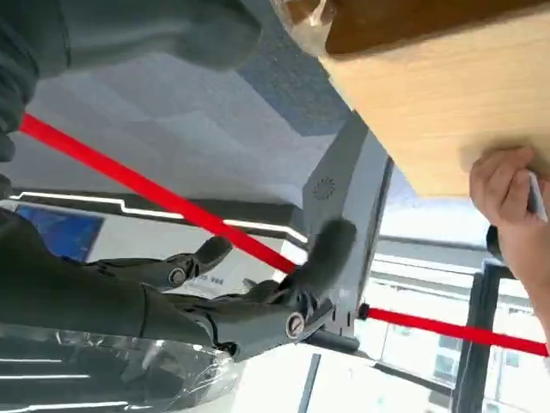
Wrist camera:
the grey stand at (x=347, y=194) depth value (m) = 1.28
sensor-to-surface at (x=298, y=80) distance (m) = 1.67
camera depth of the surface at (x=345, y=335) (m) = 1.21
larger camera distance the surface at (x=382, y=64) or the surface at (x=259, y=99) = surface at (x=259, y=99)
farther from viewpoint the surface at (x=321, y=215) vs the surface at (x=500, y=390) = surface at (x=500, y=390)
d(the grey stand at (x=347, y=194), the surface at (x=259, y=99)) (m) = 0.86
